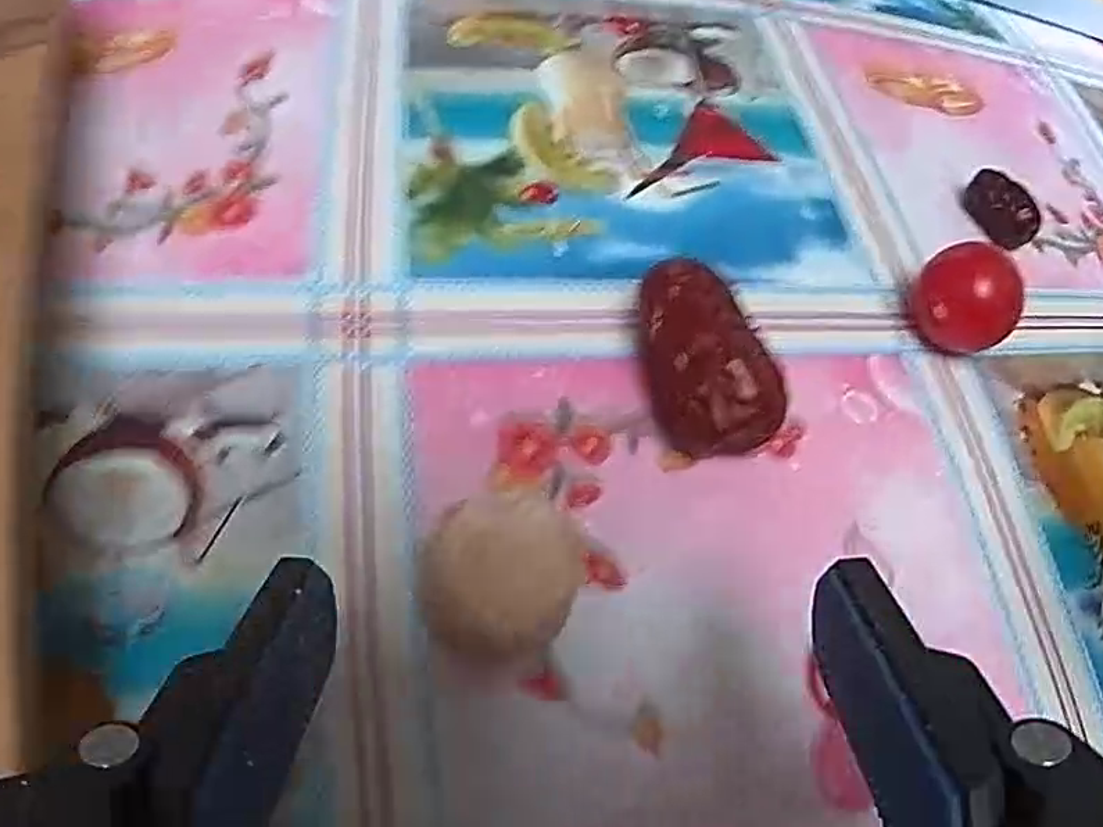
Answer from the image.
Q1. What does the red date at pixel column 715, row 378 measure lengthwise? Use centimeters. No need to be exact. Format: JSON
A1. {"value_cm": 4}

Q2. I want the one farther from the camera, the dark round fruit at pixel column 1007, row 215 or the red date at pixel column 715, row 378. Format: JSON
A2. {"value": "dark round fruit"}

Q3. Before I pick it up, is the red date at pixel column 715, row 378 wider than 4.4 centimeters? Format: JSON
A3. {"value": false}

